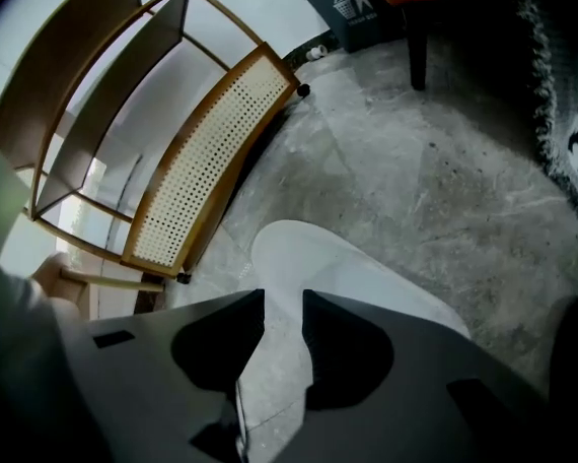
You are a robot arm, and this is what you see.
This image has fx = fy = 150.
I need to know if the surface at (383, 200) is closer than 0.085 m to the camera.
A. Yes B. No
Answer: B.
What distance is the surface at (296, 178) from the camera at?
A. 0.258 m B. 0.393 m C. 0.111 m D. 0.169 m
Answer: A.
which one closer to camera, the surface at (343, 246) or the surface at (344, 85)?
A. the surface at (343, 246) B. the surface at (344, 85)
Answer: A.
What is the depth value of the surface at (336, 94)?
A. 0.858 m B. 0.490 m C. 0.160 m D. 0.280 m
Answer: D.
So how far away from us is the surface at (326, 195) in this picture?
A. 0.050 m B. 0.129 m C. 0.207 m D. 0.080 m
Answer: C.
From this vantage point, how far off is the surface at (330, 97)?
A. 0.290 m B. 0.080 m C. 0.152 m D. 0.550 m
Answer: A.
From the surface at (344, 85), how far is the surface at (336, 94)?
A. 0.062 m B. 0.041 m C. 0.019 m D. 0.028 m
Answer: B.
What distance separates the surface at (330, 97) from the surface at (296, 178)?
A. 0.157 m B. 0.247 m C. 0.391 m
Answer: B.
